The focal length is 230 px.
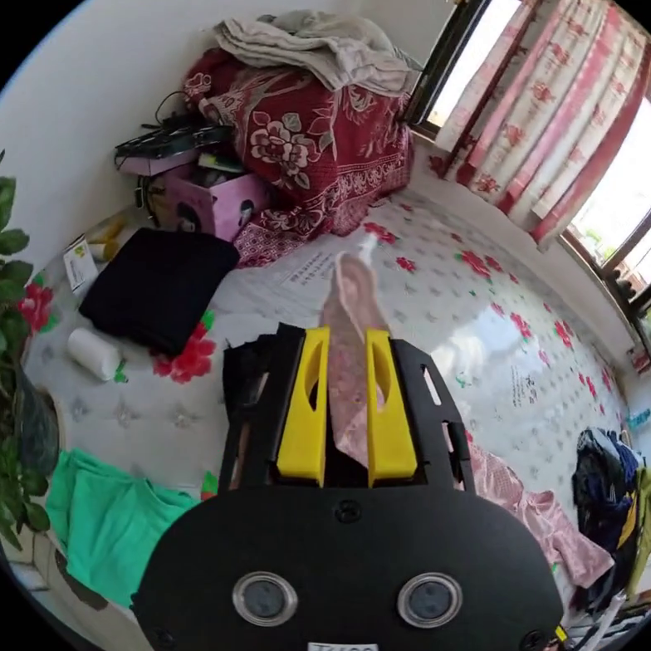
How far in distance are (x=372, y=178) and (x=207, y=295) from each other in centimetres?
104.9

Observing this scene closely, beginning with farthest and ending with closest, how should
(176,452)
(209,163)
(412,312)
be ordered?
(412,312), (209,163), (176,452)

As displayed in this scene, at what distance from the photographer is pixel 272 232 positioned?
2.741 ft

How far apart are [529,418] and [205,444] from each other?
3.737 ft

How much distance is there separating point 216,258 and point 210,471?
57.6cm

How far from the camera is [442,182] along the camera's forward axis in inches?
56.40

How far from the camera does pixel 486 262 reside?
1318 millimetres

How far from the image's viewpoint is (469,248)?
1364mm

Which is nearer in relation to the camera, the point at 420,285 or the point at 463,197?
the point at 420,285

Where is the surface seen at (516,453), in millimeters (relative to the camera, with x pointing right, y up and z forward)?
(677, -465, 575)

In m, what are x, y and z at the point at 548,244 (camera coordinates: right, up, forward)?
(1.611, 0.624, 1.145)

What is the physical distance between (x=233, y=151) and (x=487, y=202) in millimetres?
1642

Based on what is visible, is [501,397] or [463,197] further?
[463,197]

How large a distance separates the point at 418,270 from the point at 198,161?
1.03 metres

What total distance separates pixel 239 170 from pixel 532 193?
1.79 metres

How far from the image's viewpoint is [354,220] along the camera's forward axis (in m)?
1.12

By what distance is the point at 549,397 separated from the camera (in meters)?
0.77

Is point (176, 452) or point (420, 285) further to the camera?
point (420, 285)

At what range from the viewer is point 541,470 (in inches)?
21.24

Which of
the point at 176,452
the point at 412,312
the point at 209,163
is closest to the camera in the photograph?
the point at 176,452

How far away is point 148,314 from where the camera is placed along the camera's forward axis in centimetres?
51.8

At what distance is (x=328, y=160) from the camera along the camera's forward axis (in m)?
0.64

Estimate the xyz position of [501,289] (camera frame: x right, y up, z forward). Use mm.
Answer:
(1089, 237, 1177)
